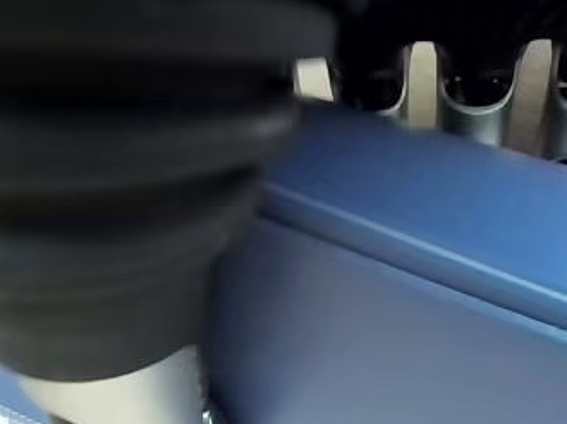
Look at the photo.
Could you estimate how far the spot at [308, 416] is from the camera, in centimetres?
9.0
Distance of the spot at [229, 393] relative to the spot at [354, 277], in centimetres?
3.6
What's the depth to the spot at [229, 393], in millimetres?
97
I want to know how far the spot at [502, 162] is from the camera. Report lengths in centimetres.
9.7
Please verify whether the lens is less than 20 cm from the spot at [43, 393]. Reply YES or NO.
YES
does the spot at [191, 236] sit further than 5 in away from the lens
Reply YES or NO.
NO
